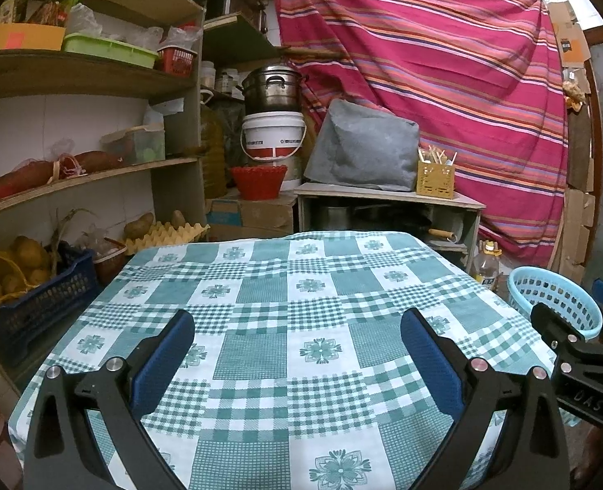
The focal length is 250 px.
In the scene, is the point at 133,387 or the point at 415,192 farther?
the point at 415,192

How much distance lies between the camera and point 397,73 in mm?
980

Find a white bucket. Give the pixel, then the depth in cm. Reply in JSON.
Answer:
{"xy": [274, 136], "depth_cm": 105.0}

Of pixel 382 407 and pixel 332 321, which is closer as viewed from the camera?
pixel 382 407

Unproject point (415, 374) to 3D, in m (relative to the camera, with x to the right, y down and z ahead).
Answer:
(0.124, 0.141, 0.227)

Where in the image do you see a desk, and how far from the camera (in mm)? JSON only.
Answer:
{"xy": [255, 308], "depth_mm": 362}

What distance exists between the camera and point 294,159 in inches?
44.31

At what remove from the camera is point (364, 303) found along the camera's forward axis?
1.208 ft

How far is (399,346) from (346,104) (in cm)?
99.9

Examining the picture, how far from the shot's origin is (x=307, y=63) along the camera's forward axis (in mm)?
1120

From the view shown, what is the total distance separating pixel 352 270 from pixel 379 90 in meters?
1.07

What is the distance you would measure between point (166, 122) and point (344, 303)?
0.92 meters

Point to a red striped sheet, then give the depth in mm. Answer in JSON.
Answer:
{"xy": [439, 83], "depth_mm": 966}

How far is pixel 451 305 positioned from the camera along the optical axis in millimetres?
339

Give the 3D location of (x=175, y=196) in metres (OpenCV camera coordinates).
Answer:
(-0.506, -0.195, 0.911)

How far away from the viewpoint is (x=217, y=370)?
245 mm

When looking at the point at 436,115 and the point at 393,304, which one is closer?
the point at 393,304

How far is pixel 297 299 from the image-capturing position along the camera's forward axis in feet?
1.27

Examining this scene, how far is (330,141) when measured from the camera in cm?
103.3

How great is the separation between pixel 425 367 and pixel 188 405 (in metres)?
0.23
